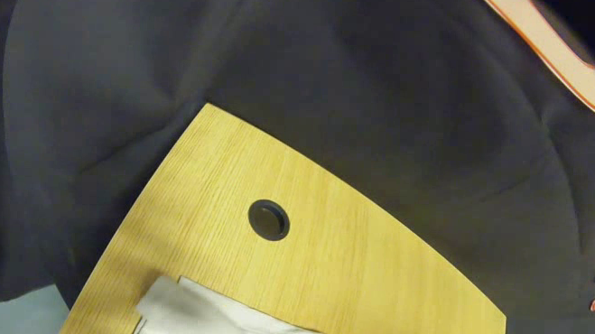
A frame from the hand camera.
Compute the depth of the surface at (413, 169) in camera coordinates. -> 16.9 in
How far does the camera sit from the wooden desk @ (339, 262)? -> 15.2 in
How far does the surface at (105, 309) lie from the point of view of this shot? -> 7.3 in
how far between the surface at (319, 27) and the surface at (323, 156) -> 9.4 in
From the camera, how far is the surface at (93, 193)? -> 13.4 in
